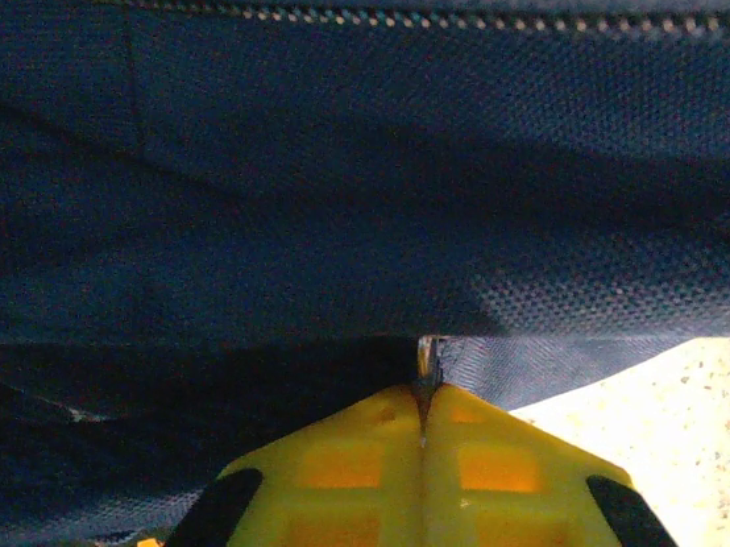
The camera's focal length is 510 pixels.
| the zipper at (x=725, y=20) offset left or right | 3.8 cm to the right. |
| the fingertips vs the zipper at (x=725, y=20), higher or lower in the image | Lower. |
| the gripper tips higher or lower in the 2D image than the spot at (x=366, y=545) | Higher. |
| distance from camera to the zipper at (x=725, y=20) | 6.4 cm. |
